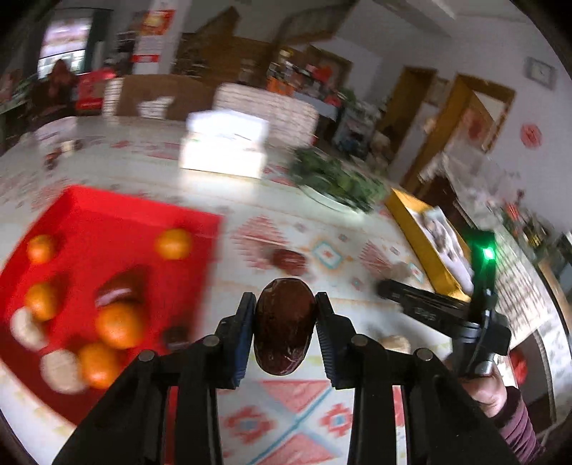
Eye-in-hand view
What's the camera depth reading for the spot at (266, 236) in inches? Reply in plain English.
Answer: About 11 in from the camera.
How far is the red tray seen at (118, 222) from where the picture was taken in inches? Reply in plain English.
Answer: It's 8 in away.
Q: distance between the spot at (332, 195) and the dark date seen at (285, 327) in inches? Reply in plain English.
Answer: They're about 13 in apart.
